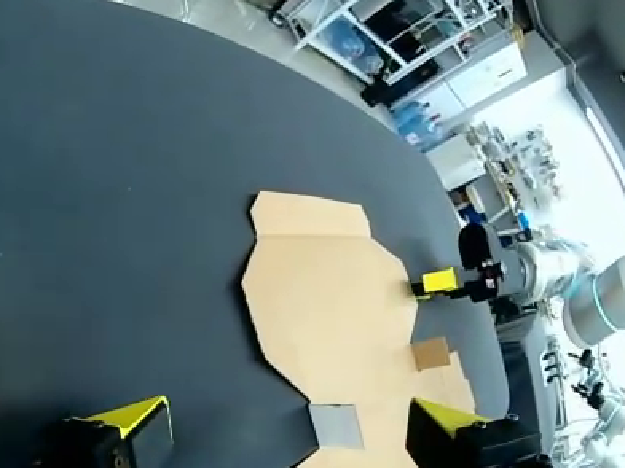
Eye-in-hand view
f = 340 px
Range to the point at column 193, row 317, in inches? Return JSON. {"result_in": 7.8}
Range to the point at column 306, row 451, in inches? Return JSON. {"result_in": 8.2}
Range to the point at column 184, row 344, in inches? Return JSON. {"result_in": 7.3}
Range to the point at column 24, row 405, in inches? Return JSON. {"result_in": 4.0}
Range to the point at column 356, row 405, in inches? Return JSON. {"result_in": 10.5}
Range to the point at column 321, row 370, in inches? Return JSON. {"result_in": 10.0}
